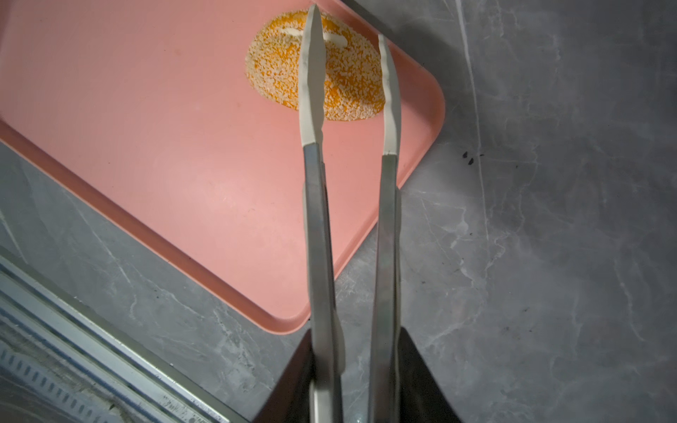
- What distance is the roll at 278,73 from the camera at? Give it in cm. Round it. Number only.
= 17
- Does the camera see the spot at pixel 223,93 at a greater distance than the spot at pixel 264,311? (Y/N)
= N.
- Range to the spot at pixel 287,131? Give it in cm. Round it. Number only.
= 22
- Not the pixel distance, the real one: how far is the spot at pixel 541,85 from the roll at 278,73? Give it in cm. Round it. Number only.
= 21
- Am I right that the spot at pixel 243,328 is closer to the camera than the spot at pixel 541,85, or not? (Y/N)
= N.
